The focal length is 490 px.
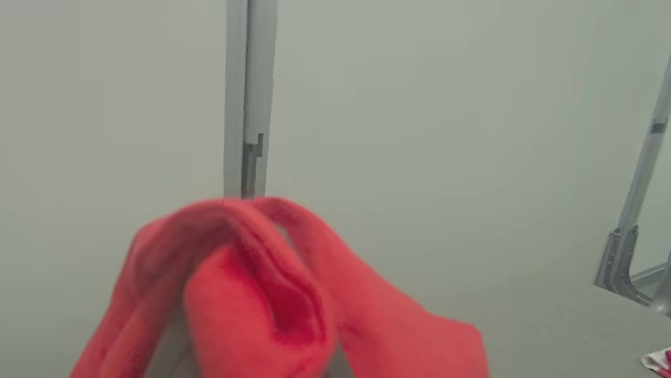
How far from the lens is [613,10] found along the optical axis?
1030 mm

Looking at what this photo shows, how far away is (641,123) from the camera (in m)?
1.210

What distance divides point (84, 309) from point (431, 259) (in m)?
0.641

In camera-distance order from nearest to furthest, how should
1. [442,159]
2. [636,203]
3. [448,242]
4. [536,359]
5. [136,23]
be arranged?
[536,359]
[136,23]
[442,159]
[448,242]
[636,203]

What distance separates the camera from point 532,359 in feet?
1.572

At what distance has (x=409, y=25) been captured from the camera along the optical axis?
0.788 meters

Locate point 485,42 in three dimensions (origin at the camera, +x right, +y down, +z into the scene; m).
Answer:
(0.249, -0.248, 0.881)

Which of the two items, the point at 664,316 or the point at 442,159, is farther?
the point at 442,159

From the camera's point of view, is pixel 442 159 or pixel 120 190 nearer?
pixel 120 190

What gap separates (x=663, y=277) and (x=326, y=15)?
1.021 meters

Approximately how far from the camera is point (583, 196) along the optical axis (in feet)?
3.884

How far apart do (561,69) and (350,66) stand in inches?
18.84

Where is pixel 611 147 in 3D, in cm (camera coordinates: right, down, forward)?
(60.1, -9.0, 117.7)

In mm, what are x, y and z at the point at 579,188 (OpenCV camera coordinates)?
(530, 0, 1165)

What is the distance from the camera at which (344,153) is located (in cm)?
79.9

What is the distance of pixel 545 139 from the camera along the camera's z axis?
3.441 ft

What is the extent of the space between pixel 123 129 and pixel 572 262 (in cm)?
108.5

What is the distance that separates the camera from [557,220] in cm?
116.0

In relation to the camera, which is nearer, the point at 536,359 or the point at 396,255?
the point at 536,359

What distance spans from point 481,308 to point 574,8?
2.184ft

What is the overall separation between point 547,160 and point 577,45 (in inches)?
8.91

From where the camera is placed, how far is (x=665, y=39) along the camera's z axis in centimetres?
115.3

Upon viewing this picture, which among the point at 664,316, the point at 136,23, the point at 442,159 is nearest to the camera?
the point at 136,23
